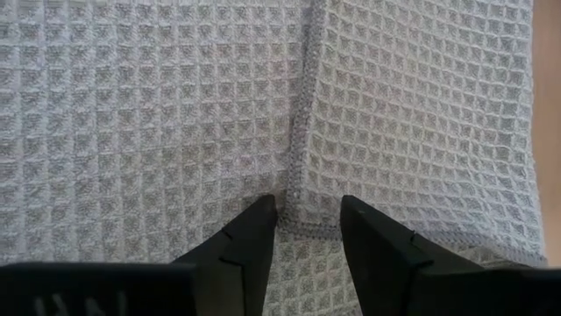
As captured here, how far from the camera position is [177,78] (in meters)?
0.098

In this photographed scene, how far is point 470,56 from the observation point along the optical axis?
0.135 meters

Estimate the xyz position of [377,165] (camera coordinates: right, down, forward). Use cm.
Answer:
(4.0, 0.2, 12.2)

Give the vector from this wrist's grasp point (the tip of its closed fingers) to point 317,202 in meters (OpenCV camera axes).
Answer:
(0.003, -0.003, 0.002)

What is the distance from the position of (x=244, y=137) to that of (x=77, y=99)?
0.181 ft

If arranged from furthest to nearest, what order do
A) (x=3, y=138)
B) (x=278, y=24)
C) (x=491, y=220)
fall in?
(x=491, y=220) → (x=278, y=24) → (x=3, y=138)

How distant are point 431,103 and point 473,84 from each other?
0.026m

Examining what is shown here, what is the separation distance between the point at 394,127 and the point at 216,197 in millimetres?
82

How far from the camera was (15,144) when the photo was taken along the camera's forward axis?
8.6 cm

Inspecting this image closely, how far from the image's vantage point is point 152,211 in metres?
0.093

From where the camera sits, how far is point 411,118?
127 mm

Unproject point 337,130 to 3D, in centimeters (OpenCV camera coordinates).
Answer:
(2.2, -1.2, 11.5)

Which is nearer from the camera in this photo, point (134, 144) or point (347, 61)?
point (134, 144)

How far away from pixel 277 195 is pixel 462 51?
4.43 inches

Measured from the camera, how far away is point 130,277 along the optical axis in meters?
0.034

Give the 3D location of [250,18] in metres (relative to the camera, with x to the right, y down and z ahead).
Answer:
(-0.012, -0.053, 0.106)

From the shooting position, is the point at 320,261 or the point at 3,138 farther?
the point at 320,261

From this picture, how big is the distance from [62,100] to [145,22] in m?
0.037

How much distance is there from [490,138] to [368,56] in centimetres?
7.4

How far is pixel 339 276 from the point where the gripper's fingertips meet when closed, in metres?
0.032

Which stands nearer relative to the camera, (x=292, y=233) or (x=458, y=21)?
(x=292, y=233)

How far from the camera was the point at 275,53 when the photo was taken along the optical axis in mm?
109

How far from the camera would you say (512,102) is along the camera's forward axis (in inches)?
5.36

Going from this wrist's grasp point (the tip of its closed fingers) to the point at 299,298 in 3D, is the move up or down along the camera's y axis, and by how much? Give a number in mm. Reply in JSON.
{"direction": "down", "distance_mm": 35}

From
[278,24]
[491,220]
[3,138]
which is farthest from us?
[491,220]

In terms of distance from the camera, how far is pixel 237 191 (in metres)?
0.104

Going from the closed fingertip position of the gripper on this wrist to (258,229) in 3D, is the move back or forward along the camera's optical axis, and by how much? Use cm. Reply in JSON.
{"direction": "back", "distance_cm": 3.5}
